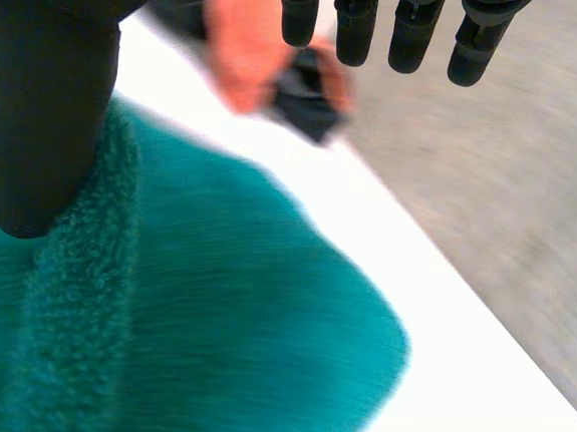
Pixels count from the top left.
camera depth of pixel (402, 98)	0.743 meters
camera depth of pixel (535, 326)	0.556 meters
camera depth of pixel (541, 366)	0.546 meters
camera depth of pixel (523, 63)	0.614 meters
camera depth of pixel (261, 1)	0.503 meters
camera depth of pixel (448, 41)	0.701 meters
